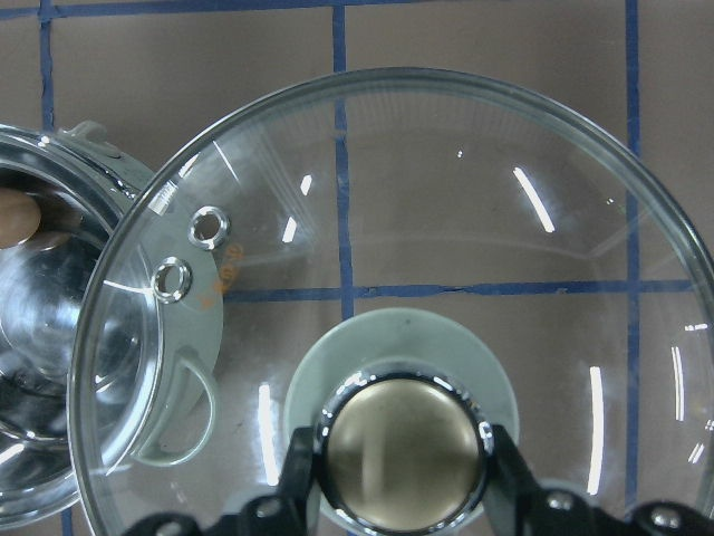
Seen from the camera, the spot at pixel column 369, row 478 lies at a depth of 5.2in.
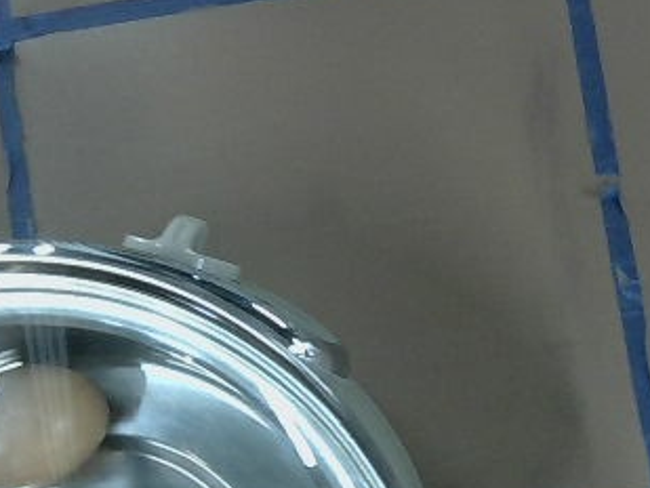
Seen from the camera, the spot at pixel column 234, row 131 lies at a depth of 16.2in.
